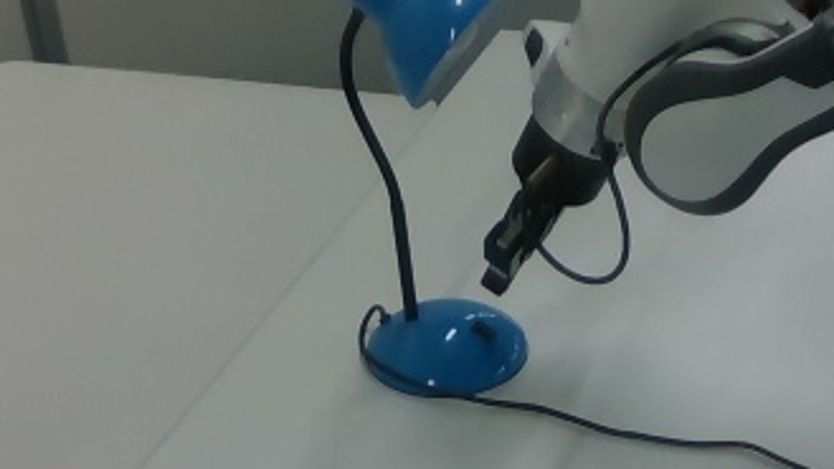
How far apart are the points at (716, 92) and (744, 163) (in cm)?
4.8
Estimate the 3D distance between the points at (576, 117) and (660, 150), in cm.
13.2
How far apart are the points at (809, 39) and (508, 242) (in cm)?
31.5
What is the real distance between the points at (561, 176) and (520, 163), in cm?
3.6
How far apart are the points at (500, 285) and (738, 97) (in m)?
0.348
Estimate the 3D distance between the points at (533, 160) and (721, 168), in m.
0.207
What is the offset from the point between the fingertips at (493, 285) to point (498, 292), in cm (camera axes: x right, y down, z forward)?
0.4, 0.7, -0.8
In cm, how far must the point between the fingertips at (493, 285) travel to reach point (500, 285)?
1.8
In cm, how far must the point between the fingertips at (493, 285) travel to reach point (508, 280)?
2.4
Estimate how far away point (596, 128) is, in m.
1.098
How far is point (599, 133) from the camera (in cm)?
110.1
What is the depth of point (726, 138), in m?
0.960
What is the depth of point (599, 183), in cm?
115.6
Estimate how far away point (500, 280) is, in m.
1.254
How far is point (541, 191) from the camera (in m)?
1.156
